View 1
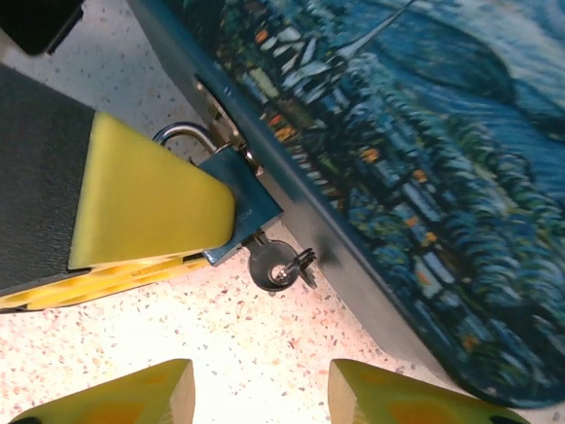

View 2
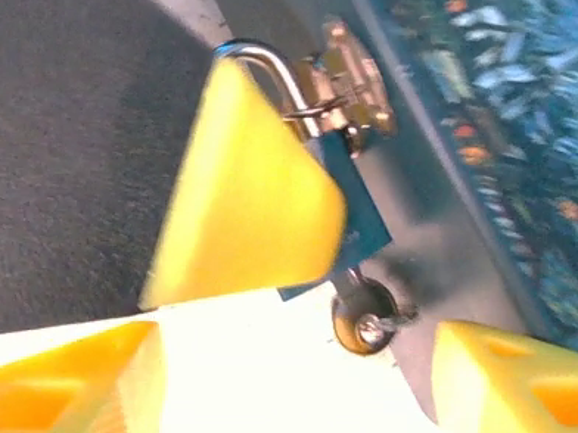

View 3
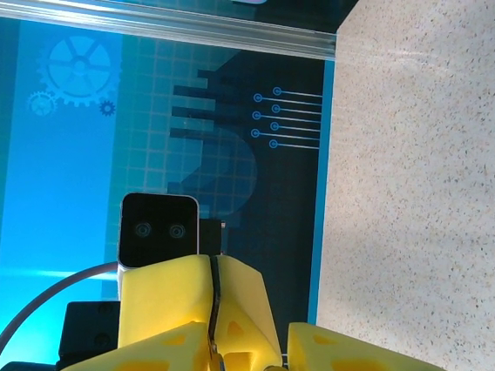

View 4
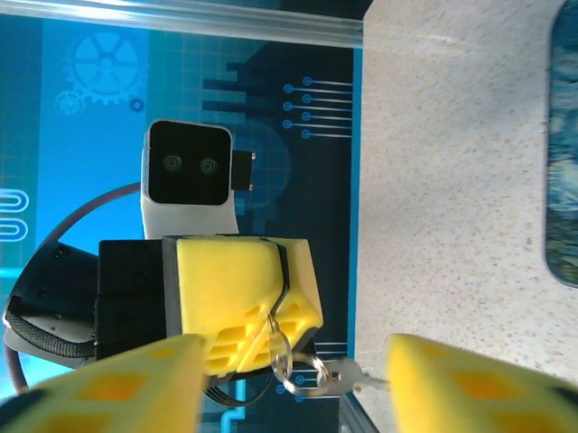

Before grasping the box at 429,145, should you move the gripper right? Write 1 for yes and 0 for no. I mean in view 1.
1
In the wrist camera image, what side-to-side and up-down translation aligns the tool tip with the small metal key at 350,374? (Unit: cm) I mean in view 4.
right: 1.7 centimeters; down: 2.0 centimeters
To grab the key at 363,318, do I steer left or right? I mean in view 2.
right
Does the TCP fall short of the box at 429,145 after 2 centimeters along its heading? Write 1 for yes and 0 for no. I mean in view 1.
0
